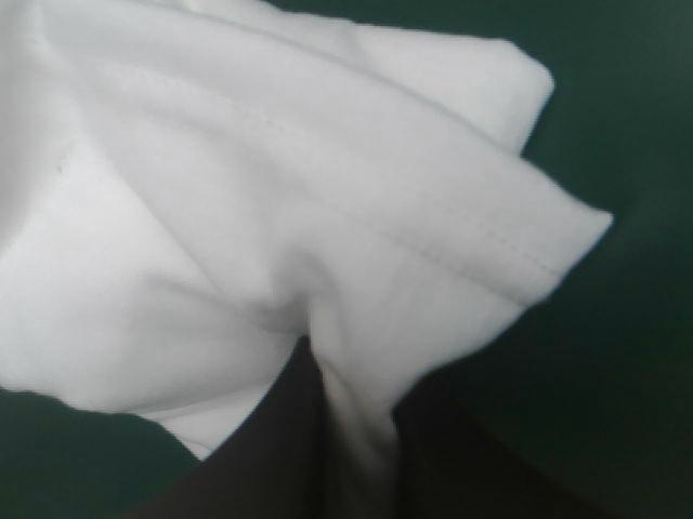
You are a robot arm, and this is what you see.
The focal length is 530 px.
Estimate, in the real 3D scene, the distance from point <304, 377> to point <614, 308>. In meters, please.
0.06 m or so.

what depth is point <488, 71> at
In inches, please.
4 in, roughly.

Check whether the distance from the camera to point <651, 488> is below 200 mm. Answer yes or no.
Yes

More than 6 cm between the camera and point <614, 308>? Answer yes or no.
Yes

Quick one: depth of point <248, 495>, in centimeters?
Depth: 6 cm.

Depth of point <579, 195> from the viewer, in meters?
About 0.10 m from the camera.

